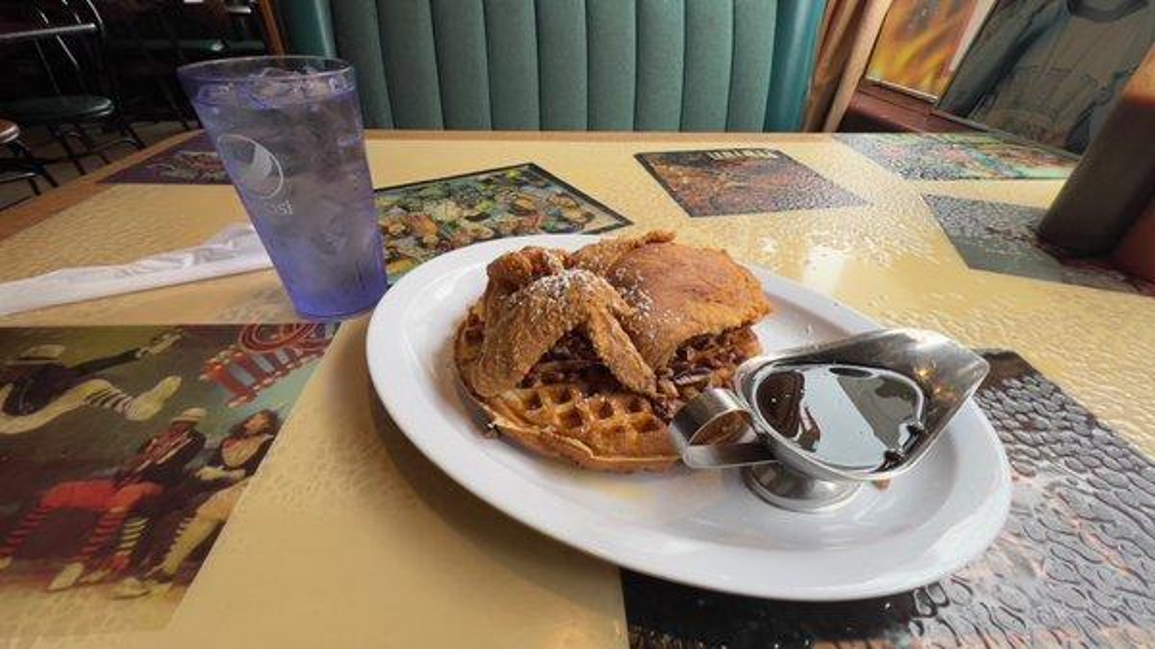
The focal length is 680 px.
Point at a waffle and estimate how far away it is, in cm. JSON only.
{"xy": [605, 345], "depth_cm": 36.0}
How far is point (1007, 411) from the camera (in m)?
0.396
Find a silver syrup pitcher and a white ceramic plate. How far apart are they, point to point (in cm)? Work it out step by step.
Silver syrup pitcher: at (828, 415), depth ≈ 32.3 cm
White ceramic plate: at (680, 495), depth ≈ 32.1 cm
Offset in the image plane ≈ 8.0 cm
Depth offset = 32.3 - 32.1 = 0.2 cm
Total distance = sqrt(offset in the image plane^2 + depth offset^2) = sqrt(8.0^2 + 0.2^2) = 8.0 cm
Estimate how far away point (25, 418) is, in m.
0.348
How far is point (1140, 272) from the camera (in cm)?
55.6
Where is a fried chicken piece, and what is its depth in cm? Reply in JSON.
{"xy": [549, 324], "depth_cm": 35.4}
